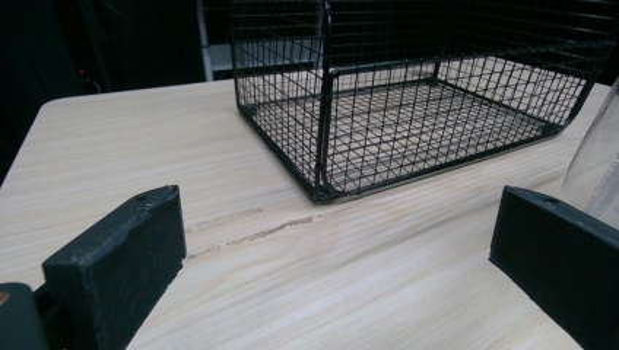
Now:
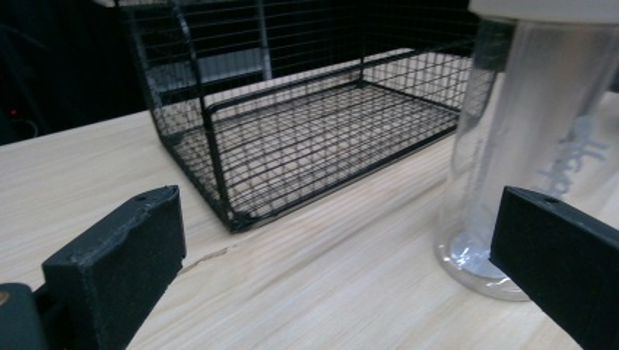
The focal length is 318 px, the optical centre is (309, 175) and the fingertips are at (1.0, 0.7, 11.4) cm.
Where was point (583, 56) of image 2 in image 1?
out of view
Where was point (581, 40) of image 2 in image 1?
out of view
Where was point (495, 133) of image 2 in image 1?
out of view
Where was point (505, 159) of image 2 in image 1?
out of view
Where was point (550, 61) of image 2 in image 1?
out of view
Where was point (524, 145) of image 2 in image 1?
out of view
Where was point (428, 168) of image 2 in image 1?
[513, 172]
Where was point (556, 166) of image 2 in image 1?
out of view
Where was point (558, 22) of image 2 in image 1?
out of view
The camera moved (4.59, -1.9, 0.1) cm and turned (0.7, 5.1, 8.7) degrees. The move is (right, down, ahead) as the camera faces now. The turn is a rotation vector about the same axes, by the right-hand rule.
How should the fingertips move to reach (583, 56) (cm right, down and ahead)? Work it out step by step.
Match in image 1: out of view, so can't triangulate
Depth by eye ≈ 10.8 cm
Right of the camera = (x − centre x) × depth ÷ focal length = (583 − 309) × 10.8 ÷ 318 = 9.3 cm
Down from the camera = (y − centre y) × depth ÷ focal length = (56 − 175) × 10.8 ÷ 318 = -4.0 cm
Offset = (right, down, depth) − fingertips = (9.3, -4.0, 10.8) − (1.0, 0.7, 11.4) = (8.3, -4.7, -0.6) cm
Between the fingers? no
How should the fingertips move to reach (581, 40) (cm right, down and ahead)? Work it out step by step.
Match in image 1: out of view, so can't triangulate
Depth by eye ≈ 10.6 cm
Right of the camera ≈ 9.2 cm
Down from the camera ≈ -4.6 cm
Offset = (right, down, depth) − fingertips = (9.2, -4.6, 10.6) − (1.0, 0.7, 11.4) = (8.2, -5.3, -0.8) cm
Between the fingers? no
